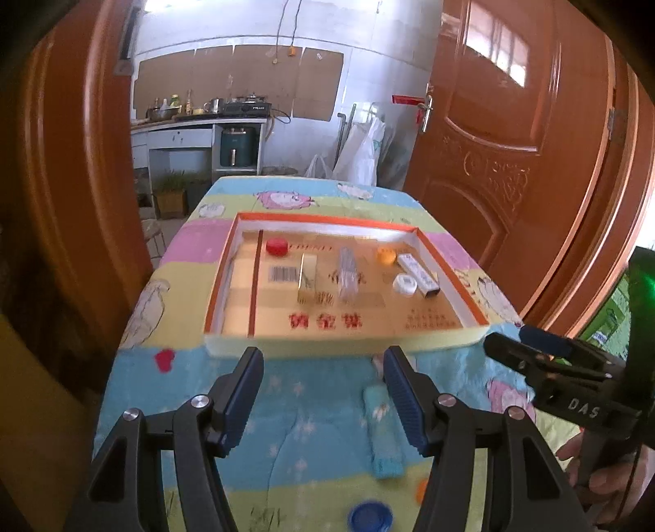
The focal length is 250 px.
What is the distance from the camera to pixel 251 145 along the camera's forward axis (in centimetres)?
148.4

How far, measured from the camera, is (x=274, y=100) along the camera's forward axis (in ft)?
5.193

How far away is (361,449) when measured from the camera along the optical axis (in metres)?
0.162

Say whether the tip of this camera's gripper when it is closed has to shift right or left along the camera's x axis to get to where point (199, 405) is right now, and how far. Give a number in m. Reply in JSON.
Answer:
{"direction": "left", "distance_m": 0.042}

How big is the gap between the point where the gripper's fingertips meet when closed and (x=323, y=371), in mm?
91

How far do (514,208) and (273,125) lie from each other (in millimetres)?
1824

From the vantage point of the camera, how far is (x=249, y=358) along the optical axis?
0.103 m

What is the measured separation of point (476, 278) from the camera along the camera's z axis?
38.2 centimetres

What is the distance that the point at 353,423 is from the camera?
0.179 metres

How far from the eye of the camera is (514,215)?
53.9 cm

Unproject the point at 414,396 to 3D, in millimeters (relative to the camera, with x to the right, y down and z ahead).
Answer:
(32, 39, 79)

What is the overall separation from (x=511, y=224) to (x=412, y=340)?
598 millimetres

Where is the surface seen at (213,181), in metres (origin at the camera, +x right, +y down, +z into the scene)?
(-0.791, -0.739, 1.535)

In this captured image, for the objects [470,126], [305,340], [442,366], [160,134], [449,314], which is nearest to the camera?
[305,340]

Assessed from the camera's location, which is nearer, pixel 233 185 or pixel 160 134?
pixel 233 185

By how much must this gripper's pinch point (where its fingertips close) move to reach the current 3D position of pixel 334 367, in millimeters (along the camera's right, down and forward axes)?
(8, 38, 86)

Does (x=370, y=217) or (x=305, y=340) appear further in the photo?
(x=370, y=217)

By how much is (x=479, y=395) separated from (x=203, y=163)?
2063mm

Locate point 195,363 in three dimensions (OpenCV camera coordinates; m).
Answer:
(-0.113, 0.068, 0.191)

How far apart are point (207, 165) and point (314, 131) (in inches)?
35.52

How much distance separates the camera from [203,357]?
19.7 cm

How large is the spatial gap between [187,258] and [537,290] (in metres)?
0.760

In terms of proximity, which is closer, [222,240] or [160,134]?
[222,240]

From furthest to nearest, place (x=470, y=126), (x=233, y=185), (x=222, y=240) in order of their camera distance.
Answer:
(x=470, y=126) → (x=233, y=185) → (x=222, y=240)

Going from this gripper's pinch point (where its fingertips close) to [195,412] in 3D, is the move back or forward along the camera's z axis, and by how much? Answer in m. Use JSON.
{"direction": "back", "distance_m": 0.064}

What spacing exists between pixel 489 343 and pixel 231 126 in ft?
5.951

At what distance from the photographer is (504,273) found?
1.956 ft
